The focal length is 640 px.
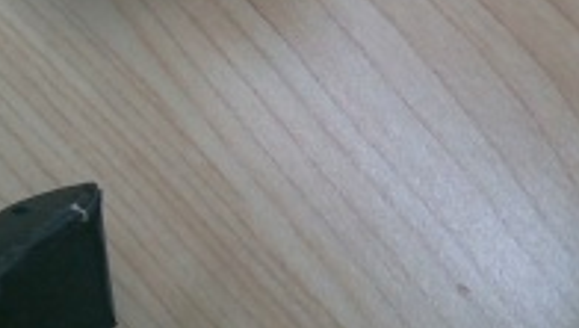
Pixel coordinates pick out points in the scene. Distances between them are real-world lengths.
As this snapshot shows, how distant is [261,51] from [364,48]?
0.020 metres

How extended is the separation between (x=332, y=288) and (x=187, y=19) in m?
0.060

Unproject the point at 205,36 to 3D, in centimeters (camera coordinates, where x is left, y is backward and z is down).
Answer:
(1.6, -12.7, -2.5)

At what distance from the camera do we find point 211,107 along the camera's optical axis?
122mm

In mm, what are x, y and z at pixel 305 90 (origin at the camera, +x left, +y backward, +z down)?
(-3, -122, -14)

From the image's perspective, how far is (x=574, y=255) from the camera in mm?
108

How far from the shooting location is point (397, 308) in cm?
10.8

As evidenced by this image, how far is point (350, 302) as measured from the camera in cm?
10.9

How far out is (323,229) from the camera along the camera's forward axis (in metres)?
0.113

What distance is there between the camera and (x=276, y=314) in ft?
0.359

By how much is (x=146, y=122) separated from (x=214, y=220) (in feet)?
0.076

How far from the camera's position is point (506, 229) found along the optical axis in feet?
0.363

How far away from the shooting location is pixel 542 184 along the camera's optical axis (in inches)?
4.43

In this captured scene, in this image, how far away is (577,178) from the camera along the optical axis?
0.112m

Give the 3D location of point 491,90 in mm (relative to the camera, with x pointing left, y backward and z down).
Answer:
(-39, -119, -14)

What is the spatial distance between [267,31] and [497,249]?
0.197ft

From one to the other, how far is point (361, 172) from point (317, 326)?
2.8cm
